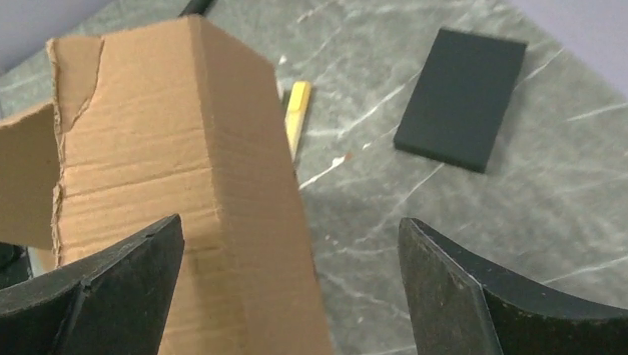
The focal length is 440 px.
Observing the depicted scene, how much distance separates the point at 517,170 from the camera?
455 mm

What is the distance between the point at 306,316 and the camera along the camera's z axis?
7.44 inches

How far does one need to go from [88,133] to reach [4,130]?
75 mm

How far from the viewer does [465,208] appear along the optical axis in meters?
0.455

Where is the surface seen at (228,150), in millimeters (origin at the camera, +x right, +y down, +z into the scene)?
(-34, -11, 171)

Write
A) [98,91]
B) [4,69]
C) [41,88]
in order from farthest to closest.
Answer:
1. [4,69]
2. [41,88]
3. [98,91]

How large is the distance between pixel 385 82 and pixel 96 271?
48.6 centimetres

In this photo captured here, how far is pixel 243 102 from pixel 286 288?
3.26 inches

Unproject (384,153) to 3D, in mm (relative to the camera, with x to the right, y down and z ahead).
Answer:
(80, -28, 501)

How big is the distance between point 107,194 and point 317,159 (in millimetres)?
367

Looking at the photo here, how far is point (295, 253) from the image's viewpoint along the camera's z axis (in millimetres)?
196

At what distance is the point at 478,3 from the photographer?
1.792 ft

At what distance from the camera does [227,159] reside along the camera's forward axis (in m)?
0.169

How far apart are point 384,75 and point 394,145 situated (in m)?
0.104

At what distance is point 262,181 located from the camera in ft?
0.617

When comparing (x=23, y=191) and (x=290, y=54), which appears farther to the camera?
(x=290, y=54)

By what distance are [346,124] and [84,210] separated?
1.295 feet

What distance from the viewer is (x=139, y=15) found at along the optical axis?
711mm

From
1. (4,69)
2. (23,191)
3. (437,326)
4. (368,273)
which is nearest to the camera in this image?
(437,326)

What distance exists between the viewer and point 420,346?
122mm

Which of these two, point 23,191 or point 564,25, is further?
point 564,25

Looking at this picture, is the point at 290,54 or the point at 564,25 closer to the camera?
the point at 564,25

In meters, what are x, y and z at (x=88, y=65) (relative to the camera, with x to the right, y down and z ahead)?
(-0.093, -0.046, 0.176)
